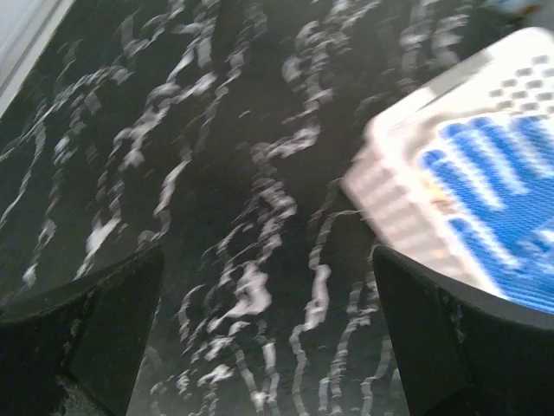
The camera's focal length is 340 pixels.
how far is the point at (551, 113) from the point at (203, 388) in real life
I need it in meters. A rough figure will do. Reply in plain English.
The distance from the point at (203, 388) to the point at (551, 113) is 0.38m.

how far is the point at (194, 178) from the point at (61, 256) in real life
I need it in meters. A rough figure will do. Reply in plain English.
The distance from the point at (61, 256) to the point at (194, 178) is 0.12m.

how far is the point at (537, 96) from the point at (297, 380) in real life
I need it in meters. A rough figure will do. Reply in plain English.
The distance from the point at (297, 380) to the point at (537, 96) is 0.33m.

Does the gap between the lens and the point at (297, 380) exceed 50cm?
nope

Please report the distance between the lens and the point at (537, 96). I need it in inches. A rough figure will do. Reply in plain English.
The point at (537, 96) appears at a camera distance of 12in.

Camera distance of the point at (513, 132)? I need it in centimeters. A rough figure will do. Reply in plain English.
In this image, the depth of the point at (513, 132) is roughly 30cm.

